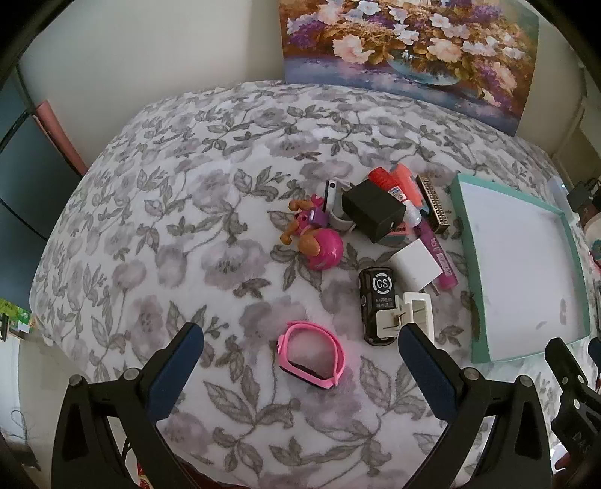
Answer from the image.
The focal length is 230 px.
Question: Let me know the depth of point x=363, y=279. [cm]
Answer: About 20.7 cm.

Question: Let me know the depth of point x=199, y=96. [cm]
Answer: About 45.7 cm.

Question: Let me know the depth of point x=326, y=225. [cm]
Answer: About 23.5 cm.

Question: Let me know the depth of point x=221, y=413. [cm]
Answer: About 17.3 cm.

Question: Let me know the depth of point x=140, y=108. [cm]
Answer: About 54.9 cm.

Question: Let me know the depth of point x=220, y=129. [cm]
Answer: About 36.1 cm.

